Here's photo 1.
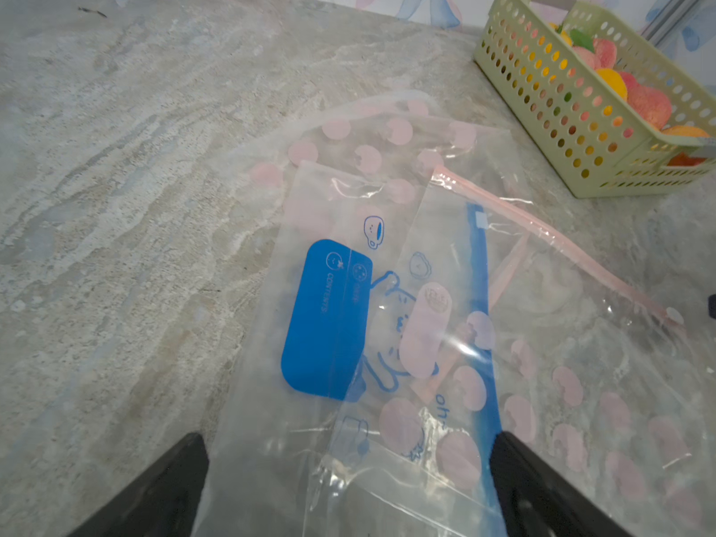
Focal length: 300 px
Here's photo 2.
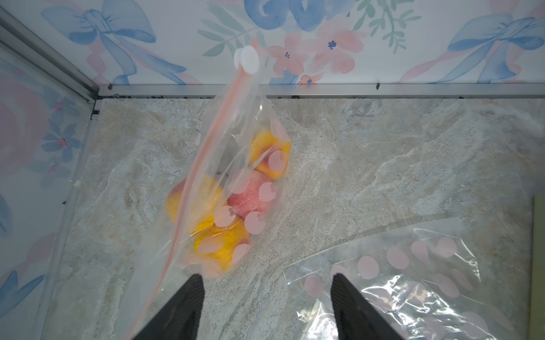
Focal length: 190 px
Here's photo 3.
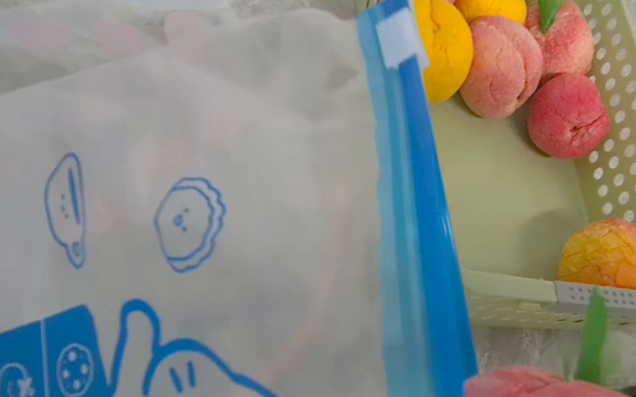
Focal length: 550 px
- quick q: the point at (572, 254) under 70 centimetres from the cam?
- Yes.
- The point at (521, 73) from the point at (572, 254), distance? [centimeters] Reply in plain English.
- A straight line from the point at (521, 73) to the point at (572, 254) would be 12.4 centimetres long.
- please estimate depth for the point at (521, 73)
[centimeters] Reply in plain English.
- As far as I can tell, the point at (521, 73) is 37.3 centimetres from the camera.
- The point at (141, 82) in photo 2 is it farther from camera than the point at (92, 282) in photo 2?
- Yes.
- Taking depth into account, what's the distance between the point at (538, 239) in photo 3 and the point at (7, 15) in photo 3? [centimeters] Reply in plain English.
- Measured point to point, the point at (538, 239) in photo 3 and the point at (7, 15) in photo 3 are 33.3 centimetres apart.
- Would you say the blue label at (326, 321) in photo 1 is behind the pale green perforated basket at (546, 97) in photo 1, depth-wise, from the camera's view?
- No.
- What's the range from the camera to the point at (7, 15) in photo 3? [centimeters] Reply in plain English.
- From the lens, the point at (7, 15) in photo 3 is about 31.3 centimetres away.
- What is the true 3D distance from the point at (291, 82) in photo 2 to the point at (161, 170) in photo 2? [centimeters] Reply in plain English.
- The direct distance between the point at (291, 82) in photo 2 and the point at (161, 170) in photo 2 works out to 26.0 centimetres.
